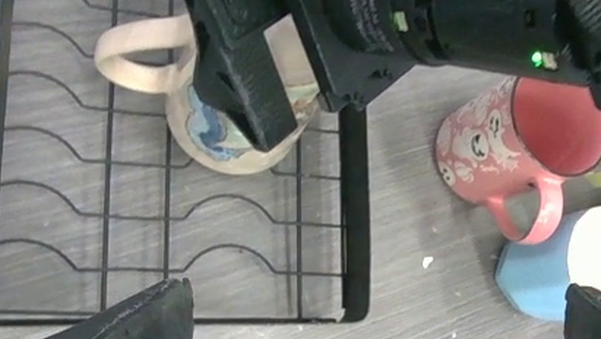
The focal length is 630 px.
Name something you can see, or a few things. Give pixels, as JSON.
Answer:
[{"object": "mug", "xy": [221, 136]}]

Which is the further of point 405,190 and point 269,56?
point 405,190

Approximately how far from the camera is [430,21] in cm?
21.7

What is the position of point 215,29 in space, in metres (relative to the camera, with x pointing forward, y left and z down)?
(0.251, 0.031, -0.052)

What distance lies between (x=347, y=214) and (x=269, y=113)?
179mm

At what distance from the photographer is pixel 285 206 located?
47.5 cm

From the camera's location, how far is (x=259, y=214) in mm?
466

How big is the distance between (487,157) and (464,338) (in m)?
0.152

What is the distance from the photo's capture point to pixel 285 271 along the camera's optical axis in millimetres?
463

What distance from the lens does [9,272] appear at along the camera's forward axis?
401mm

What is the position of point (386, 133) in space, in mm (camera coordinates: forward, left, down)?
(514, -71, -29)

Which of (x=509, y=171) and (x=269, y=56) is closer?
(x=269, y=56)

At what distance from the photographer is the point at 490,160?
1.461 ft

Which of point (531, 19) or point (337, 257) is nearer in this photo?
point (531, 19)

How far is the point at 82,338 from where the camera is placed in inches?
4.32

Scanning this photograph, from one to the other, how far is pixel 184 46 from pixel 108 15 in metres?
0.121

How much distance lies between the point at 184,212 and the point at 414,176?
0.614 feet

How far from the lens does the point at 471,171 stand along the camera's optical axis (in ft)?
1.555
